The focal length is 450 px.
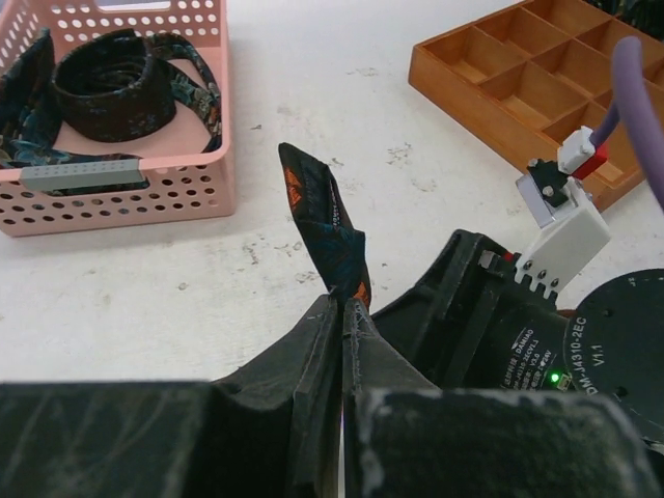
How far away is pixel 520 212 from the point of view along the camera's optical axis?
1.371 feet

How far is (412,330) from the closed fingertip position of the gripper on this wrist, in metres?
0.089

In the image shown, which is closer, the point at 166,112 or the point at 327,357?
the point at 327,357

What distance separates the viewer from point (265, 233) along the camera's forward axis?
40.1cm

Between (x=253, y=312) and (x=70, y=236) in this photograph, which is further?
(x=70, y=236)

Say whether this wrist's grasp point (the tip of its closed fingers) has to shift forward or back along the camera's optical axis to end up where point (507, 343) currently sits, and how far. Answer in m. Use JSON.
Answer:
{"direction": "forward", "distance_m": 0.056}

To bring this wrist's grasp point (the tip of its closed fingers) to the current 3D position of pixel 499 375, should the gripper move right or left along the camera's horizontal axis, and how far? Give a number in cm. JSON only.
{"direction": "right", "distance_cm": 7.3}

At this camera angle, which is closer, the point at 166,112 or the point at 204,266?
the point at 204,266

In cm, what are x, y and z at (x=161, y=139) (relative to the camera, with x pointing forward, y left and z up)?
(46.1, 17.0, 11.0)

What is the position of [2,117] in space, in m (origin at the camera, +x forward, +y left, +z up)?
(0.398, 0.281, 0.112)

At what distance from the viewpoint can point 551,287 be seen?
243 mm

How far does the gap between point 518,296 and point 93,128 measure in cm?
41.1

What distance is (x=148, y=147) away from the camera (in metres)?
0.454

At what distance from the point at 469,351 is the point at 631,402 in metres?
0.095

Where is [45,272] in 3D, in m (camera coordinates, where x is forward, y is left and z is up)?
(0.376, 0.233, -0.019)

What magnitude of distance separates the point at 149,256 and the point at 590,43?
1.860ft

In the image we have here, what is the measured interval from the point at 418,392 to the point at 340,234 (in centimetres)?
10.4

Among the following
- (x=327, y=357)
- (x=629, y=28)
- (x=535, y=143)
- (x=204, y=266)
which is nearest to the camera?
(x=327, y=357)

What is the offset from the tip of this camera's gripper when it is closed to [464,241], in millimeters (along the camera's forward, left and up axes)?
(84, -66, 23)

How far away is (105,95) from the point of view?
1.319 feet

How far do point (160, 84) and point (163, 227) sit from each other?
5.81 inches

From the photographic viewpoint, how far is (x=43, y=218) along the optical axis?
37.8cm

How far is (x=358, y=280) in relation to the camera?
0.143m

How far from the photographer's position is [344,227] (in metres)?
0.140

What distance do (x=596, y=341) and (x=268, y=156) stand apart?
374 millimetres

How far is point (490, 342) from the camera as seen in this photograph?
0.211m

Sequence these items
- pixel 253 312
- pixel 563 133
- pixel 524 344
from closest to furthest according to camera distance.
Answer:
pixel 524 344, pixel 253 312, pixel 563 133
